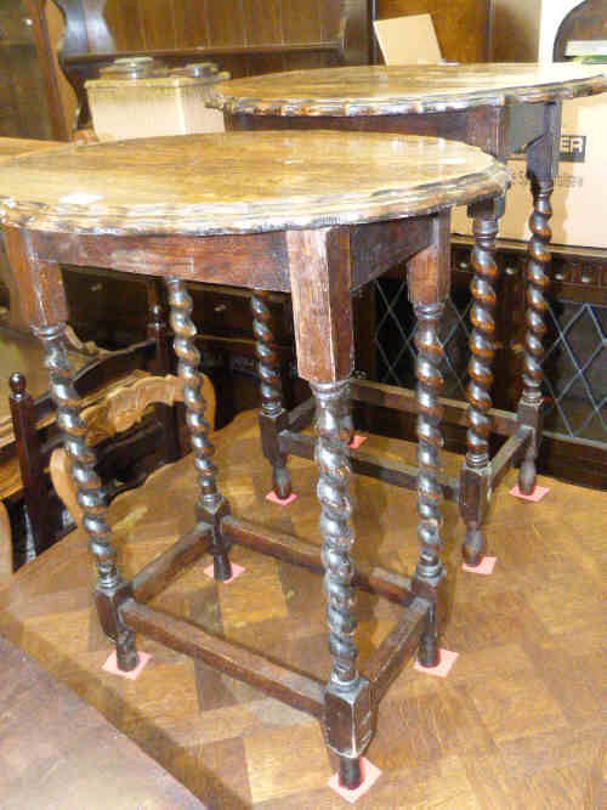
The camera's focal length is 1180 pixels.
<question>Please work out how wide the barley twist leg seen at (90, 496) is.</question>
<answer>0.04 m</answer>
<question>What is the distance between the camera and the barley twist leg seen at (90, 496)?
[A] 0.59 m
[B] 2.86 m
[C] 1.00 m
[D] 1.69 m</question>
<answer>D</answer>
